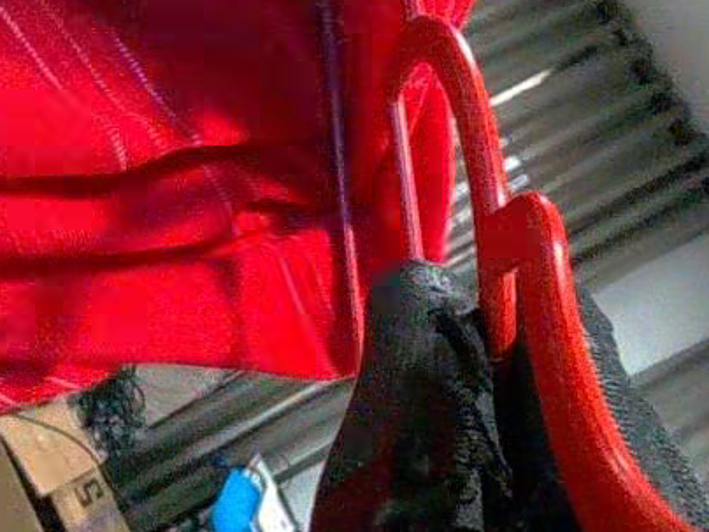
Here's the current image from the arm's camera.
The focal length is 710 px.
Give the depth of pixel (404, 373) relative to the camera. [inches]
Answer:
2.8 in, roughly.
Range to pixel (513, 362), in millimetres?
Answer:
Around 69 mm.
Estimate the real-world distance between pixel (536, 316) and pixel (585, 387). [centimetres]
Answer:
Looks like 0.9 cm.
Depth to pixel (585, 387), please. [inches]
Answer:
Close to 2.3 in.
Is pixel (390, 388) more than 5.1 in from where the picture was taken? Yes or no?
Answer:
No
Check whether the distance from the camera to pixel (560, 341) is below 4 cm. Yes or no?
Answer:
No
